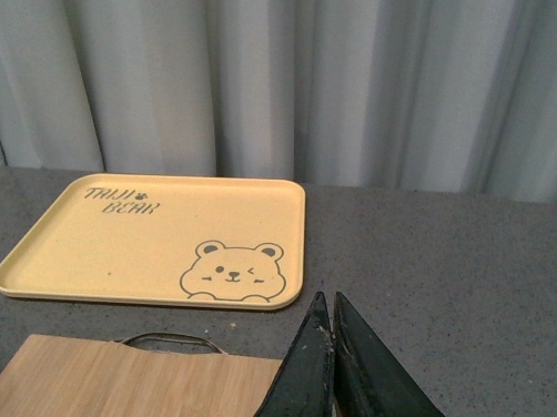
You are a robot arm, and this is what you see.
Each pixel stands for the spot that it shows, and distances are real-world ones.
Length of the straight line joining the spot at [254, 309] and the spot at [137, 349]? Around 11.0 cm.
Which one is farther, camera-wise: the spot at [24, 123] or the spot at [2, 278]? The spot at [24, 123].
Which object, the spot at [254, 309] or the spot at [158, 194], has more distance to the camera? The spot at [158, 194].
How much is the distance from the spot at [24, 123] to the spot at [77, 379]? Around 40.0 cm.
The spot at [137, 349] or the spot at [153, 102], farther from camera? The spot at [153, 102].
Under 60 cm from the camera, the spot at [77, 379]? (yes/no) Yes.
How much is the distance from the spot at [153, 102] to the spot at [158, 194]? Around 12.2 cm.
